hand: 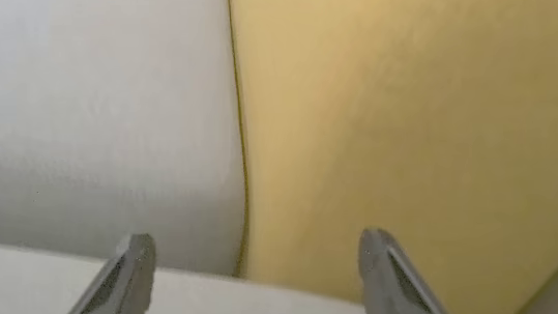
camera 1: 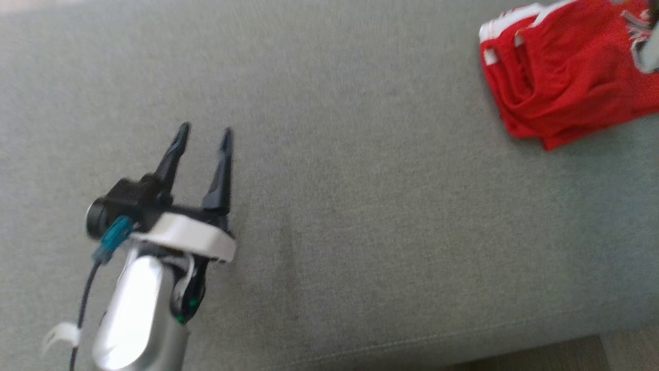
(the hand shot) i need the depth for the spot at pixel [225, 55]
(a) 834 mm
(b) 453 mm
a
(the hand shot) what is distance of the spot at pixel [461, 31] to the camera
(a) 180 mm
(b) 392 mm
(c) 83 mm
b
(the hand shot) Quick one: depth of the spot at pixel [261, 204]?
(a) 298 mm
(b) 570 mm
b
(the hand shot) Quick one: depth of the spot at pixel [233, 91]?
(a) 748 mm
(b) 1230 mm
a
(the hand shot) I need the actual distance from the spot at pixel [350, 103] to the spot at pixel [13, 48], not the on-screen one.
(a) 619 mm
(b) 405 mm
b
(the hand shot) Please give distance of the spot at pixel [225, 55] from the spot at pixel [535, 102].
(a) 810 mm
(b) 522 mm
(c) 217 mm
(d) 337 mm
b
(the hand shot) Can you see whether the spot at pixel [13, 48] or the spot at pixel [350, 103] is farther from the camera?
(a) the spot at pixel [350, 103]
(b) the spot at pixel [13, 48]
b
